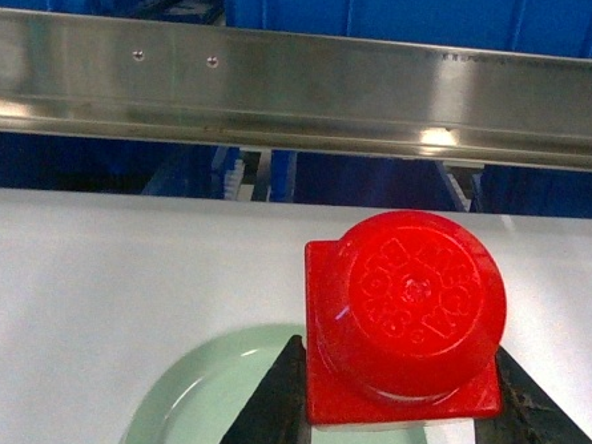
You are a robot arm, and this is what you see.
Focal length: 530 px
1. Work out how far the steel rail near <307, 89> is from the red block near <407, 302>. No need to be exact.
approx. 37 cm
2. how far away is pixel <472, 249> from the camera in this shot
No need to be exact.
approx. 8 cm
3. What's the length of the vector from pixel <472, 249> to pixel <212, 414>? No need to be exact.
approx. 30 cm
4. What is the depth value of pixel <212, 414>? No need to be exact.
approx. 35 cm
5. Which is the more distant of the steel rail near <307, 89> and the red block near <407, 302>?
the steel rail
